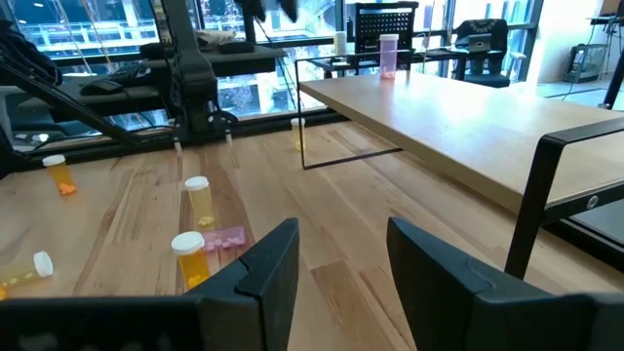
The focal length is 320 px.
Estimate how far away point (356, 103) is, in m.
0.341
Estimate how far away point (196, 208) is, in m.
0.398
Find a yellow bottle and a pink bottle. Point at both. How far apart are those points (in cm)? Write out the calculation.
Yellow bottle: at (187, 244), depth: about 27.3 cm
Pink bottle: at (388, 39), depth: about 44.2 cm
Difference in the image plane: about 32.9 cm
Depth difference = 44.2 - 27.3 = 16.9 cm
Distance = sqrt(difference in the image plane^2 + depth difference^2) = sqrt(32.9^2 + 16.9^2) = 37.0 cm
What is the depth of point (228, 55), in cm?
70.2
